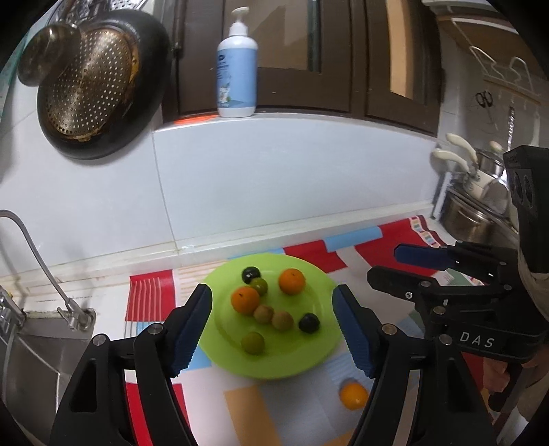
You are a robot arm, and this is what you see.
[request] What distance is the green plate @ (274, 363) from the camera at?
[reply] 21.4 centimetres
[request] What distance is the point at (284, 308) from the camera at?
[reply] 29.2 centimetres
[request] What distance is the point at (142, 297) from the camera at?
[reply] 28.6 centimetres
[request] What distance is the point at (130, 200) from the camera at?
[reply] 26.8 centimetres
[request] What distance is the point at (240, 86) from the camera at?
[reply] 24.2 centimetres
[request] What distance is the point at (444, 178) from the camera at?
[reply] 49.6 centimetres
